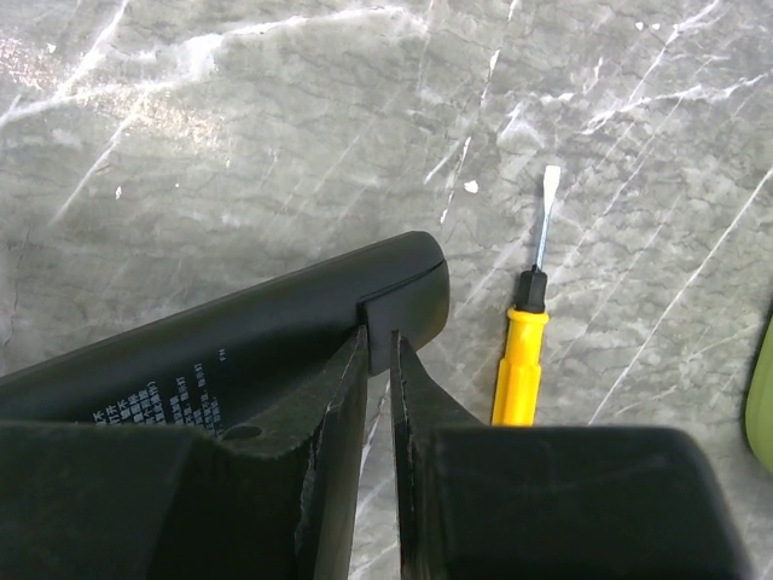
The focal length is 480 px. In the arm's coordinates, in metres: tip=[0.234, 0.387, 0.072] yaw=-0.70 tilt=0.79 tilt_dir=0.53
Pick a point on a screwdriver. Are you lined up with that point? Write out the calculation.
Screwdriver: pixel (519, 375)
Going straight down, the gripper lands at: (371, 340)
Offset right in the picture ≈ 0.083 m
Offset up in the picture ≈ -0.033 m
Picture right, in the arm's axes = (cos(yaw), sin(yaw)) = (cos(-0.70), sin(-0.70)) = (0.765, -0.644)
Picture up, in the arm's axes = (-sin(yaw), cos(yaw)) = (0.644, 0.765)
Move = offset right · picture right + offset up · picture up = 0.083 · (0.765, -0.644) + (-0.033) · (0.644, 0.765) = (0.042, -0.079) m
Target = tip + move = (0.234, 0.387) + (0.042, -0.079) = (0.276, 0.308) m
Distance to move = √(0.042² + (-0.079)²) = 0.089 m
Lined up (within 0.02 m)? 0.089 ≥ 0.02, so no
